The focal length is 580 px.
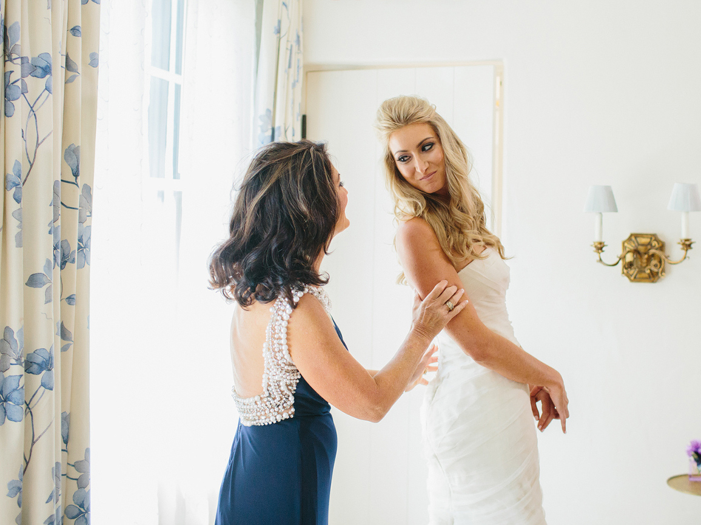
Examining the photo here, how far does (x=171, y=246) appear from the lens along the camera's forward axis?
1858 millimetres

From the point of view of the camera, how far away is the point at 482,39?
2.51 meters

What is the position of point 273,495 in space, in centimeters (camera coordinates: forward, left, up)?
(125, 16, -50)

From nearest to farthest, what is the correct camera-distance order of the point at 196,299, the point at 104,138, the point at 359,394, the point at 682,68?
the point at 359,394, the point at 104,138, the point at 196,299, the point at 682,68

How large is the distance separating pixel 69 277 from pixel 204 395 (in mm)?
839

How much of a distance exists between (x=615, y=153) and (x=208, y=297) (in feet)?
5.67

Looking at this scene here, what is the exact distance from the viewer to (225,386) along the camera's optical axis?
215 centimetres

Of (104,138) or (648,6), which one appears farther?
(648,6)

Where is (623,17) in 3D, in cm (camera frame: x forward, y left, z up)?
(238, -112, 101)

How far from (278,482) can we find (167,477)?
30.1 inches

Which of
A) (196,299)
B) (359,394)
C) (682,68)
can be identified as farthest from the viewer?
(682,68)

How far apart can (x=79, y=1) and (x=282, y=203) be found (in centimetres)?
66

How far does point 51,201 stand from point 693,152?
2.30 meters

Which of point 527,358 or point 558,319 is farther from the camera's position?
point 558,319

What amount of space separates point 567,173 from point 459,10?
0.85 meters

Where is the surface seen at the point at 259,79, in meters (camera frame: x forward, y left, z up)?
(2.30, 0.36, 0.72)

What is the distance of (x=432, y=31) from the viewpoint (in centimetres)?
255

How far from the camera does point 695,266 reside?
7.63 feet

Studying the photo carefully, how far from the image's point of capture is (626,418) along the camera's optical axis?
2.41 metres

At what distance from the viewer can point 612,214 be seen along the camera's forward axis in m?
2.40

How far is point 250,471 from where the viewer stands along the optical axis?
1269 mm

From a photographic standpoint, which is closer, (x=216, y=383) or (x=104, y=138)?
(x=104, y=138)

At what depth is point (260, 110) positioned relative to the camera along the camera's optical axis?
2313mm
